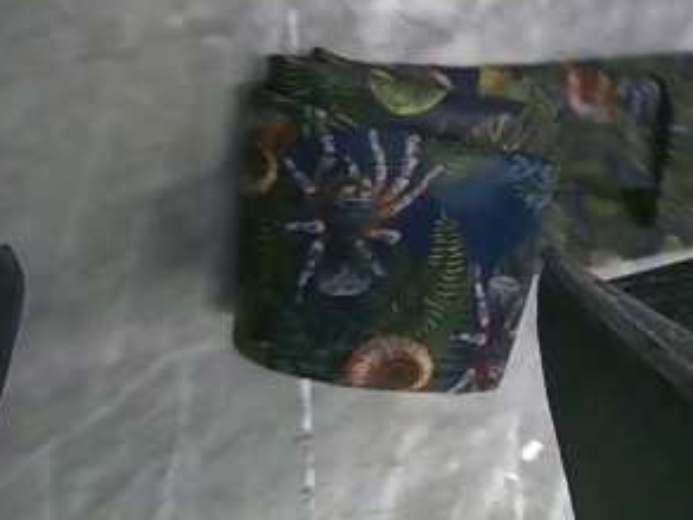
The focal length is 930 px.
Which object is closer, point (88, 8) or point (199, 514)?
point (88, 8)

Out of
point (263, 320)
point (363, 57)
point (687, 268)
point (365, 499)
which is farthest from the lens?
point (365, 499)

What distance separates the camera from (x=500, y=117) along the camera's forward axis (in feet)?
0.626

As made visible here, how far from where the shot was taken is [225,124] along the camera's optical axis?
0.203 meters

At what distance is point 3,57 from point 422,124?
0.082 m

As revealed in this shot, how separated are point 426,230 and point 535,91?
0.268 feet

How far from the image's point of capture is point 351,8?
217mm

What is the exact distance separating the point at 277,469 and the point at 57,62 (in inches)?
4.53

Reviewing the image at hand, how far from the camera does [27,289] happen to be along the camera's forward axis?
0.604 ft

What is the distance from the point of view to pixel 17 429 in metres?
0.190

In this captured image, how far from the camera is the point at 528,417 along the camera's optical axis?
0.969ft

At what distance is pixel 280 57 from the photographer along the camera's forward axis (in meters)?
0.192

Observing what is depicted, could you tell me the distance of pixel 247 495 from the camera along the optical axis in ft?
0.761

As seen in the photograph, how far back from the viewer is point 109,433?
0.669ft

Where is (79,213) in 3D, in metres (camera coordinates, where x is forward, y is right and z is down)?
(0.187, -0.055, -0.009)

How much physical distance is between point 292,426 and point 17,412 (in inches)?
2.81

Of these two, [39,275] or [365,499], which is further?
[365,499]

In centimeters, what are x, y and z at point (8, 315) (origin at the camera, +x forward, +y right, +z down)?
(14.4, -5.3, 0.9)

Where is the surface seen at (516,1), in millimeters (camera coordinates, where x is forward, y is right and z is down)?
(251, 47, -71)

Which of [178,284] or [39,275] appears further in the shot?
[178,284]

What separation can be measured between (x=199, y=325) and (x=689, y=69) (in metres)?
0.186

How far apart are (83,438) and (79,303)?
3.0 cm

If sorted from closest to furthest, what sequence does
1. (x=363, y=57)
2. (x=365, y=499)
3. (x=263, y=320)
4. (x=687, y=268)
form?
(x=687, y=268)
(x=263, y=320)
(x=363, y=57)
(x=365, y=499)
